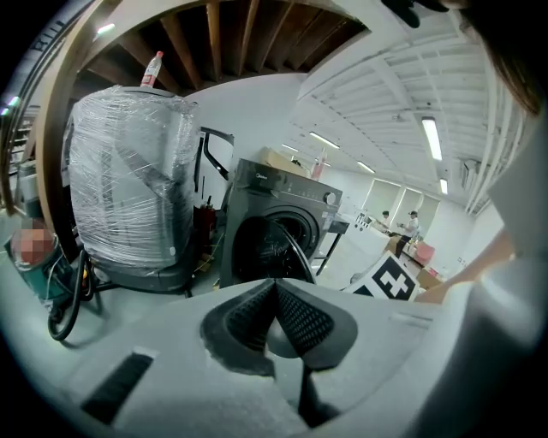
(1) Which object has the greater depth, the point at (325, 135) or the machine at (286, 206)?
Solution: The point at (325, 135)
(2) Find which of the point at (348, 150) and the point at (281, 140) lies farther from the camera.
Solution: The point at (348, 150)
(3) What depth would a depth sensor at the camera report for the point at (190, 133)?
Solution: 20 inches
